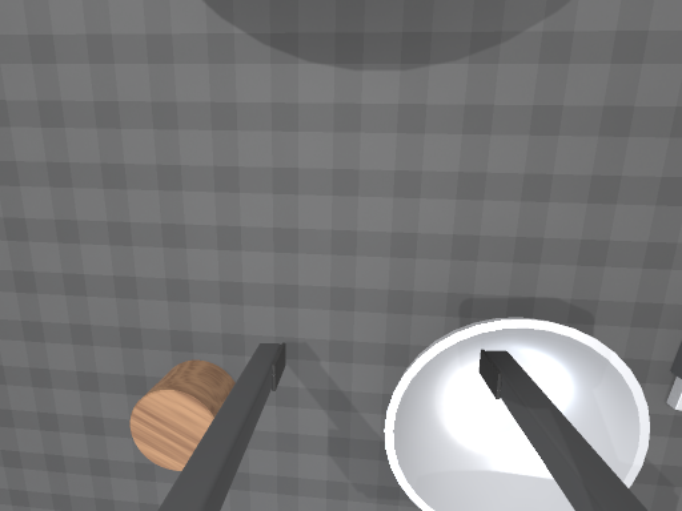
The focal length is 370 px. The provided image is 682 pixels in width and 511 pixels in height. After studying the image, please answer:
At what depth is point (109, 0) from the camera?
0.13m

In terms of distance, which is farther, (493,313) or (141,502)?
(141,502)

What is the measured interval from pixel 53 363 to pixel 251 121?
0.14 meters

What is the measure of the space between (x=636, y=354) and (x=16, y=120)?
0.26m

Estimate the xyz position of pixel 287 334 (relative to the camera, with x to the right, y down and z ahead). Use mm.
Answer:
(-23, 33, 155)

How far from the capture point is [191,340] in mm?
160

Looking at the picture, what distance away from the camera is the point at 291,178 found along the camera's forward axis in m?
0.14

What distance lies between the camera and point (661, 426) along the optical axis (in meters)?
0.15

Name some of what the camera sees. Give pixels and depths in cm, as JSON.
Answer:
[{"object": "cylinder", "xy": [179, 411], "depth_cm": 14.0}, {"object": "bowl", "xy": [480, 438], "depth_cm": 15.3}]

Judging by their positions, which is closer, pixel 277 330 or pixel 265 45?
pixel 265 45

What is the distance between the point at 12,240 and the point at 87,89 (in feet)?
0.24

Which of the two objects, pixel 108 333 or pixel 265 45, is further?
pixel 108 333

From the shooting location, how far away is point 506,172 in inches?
5.26

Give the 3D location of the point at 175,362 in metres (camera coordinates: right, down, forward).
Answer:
(-0.073, 0.047, 0.163)

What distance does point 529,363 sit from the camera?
144 millimetres

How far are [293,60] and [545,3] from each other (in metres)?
0.09

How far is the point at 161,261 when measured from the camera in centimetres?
15.3

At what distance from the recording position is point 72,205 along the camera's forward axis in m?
0.15
